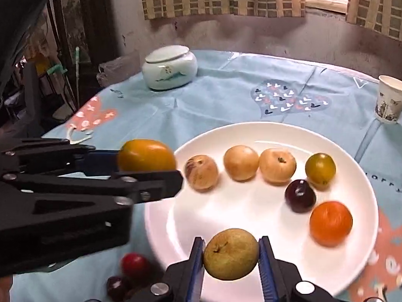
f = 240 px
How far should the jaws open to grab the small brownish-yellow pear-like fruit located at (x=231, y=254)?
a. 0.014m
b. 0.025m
b. 0.025m

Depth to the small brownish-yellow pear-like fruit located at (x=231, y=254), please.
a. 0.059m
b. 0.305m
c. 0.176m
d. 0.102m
d. 0.102m

